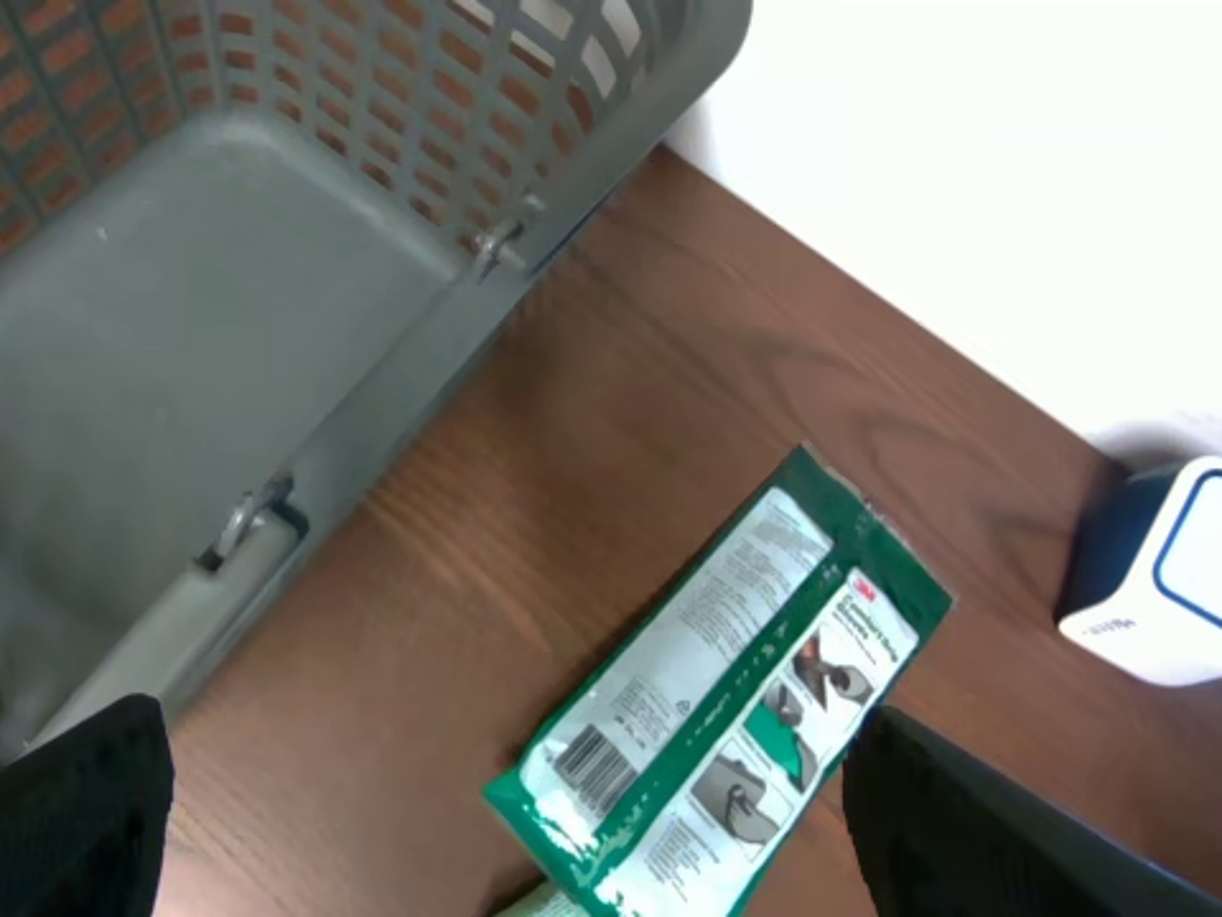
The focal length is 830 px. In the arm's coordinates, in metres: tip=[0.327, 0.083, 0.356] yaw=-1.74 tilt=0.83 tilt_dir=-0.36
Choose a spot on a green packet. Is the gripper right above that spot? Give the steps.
Green packet: at (660, 785)
Going straight down, the gripper lands at: (366, 762)
Gap right in the image ≈ 0.149 m
Gap up in the image ≈ -0.009 m
Image right, in the arm's axes = (cos(yaw), sin(yaw)) = (cos(-1.74), sin(-1.74)) = (-0.168, -0.986)
Image up, in the arm's axes = (-sin(yaw), cos(yaw)) = (0.986, -0.168)
Move = gap right · image right + gap up · image up = 0.149 · (-0.168, -0.986) + (-0.009) · (0.986, -0.168) = (-0.034, -0.145) m
New position = tip + move = (0.327, 0.083) + (-0.034, -0.145) = (0.293, -0.062) m
Distance to move = √((-0.034)² + (-0.145)²) = 0.149 m
Lined up (within 0.02 m)? 0.149 ≥ 0.02, so no
